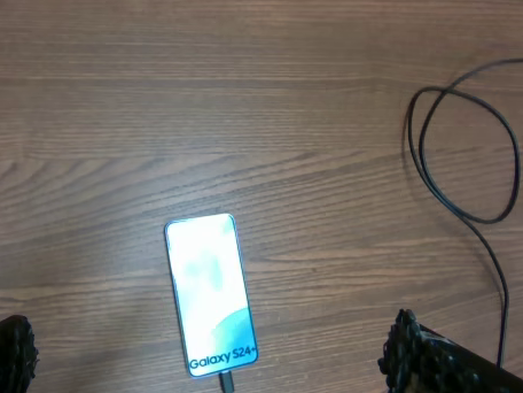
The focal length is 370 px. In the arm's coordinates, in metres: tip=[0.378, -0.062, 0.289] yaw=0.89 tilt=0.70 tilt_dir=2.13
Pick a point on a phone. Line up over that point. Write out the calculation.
Phone: at (207, 267)
Spot straight below the gripper: (136, 295)
Offset right in the image ≈ 0.070 m
Offset up in the image ≈ 0.028 m
Image right, in the arm's axes = (cos(yaw), sin(yaw)) = (cos(0.89), sin(0.89)) = (0.629, 0.777)
Image up, in the arm's axes = (-sin(yaw), cos(yaw)) = (-0.777, 0.629)
Move = offset right · image right + offset up · image up = 0.070 · (0.629, 0.777) + 0.028 · (-0.777, 0.629) = (0.022, 0.072) m
Target = tip + move = (0.378, -0.062) + (0.022, 0.072) = (0.400, 0.010) m
Length of the move = √(0.022² + 0.072²) = 0.075 m
Lined up before the move (within 0.02 m)? 0.075 ≥ 0.02, so no
